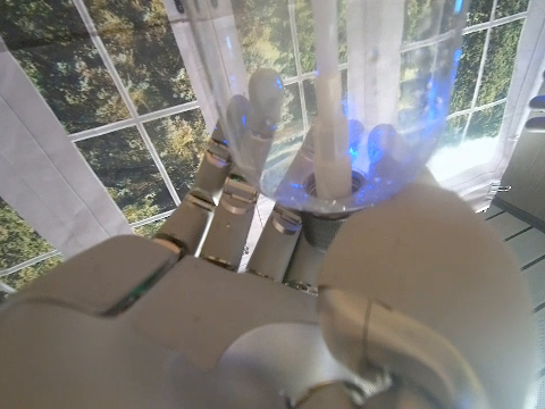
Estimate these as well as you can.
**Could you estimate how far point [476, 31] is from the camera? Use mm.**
593 mm, roughly.

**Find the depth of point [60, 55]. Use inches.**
17.0 in from the camera.

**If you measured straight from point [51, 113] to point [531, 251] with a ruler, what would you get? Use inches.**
Somewhere around 91.4 in.

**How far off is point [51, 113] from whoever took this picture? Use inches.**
The camera is 18.3 in from point [51, 113].

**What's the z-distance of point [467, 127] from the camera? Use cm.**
It's 72.7 cm away.

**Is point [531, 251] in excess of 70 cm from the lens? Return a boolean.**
true

